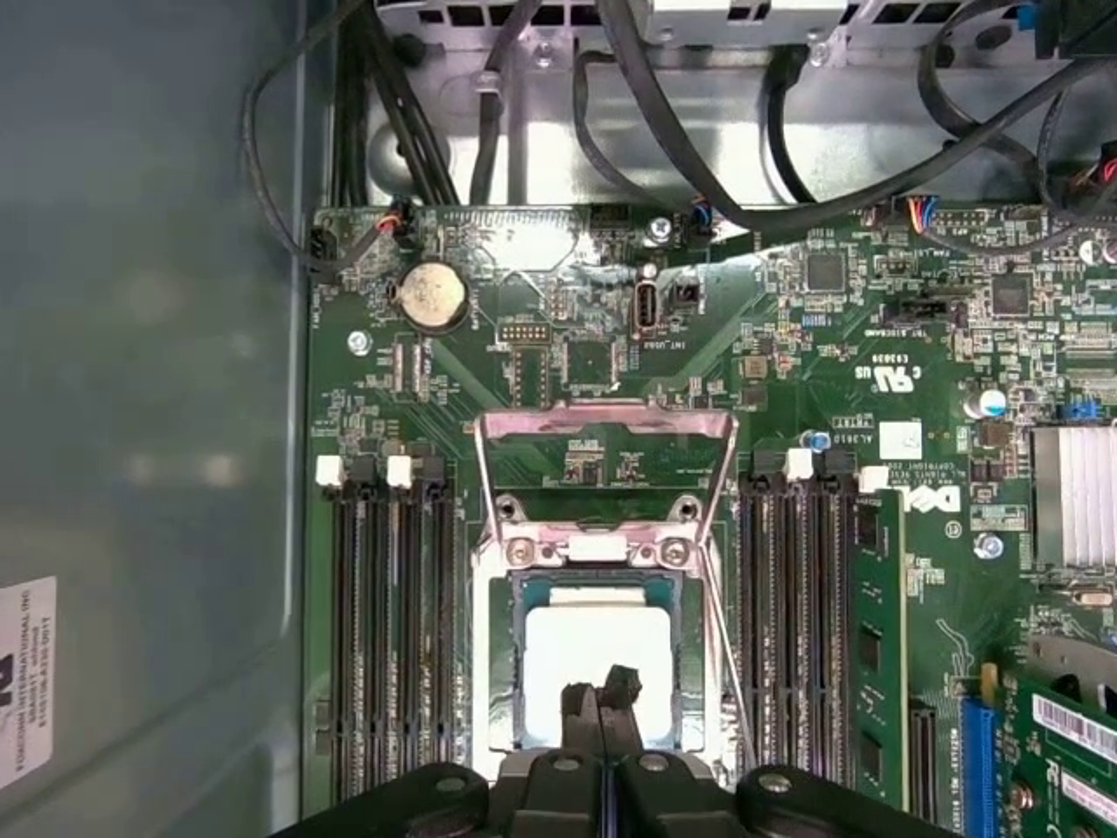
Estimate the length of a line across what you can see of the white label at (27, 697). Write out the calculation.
Actual size: about 3.0 cm
Edge pixels: (27, 583), (27, 772)
Apparent size = 772 - 583 = 189 px
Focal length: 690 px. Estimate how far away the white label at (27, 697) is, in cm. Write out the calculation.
Depth = focal length * actual size / apparent size = 690 * 3.0 / 189 = 11.0 cm
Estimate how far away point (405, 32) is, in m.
0.23
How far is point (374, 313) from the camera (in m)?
0.22
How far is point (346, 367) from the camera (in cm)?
22.2
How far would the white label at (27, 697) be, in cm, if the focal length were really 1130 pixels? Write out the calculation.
Depth = focal length * actual size / apparent size = 1130 * 3.0 / 189 = 17.9 cm
